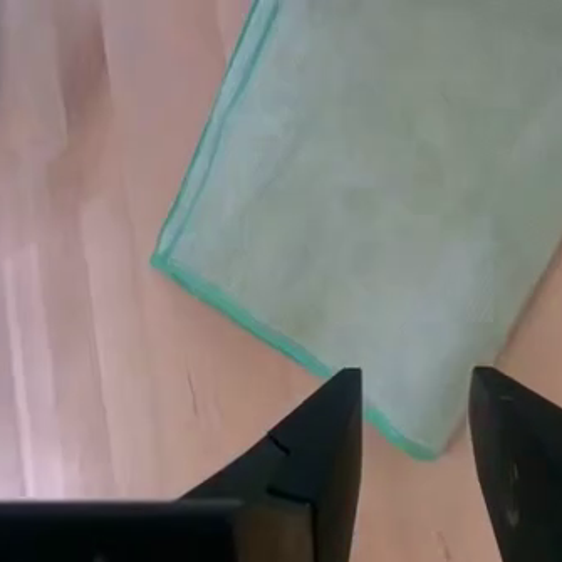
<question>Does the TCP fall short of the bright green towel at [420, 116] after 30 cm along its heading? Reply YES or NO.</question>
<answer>NO</answer>
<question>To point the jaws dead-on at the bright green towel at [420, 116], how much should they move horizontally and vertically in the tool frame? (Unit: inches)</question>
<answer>0.6 in right / 2.1 in up</answer>
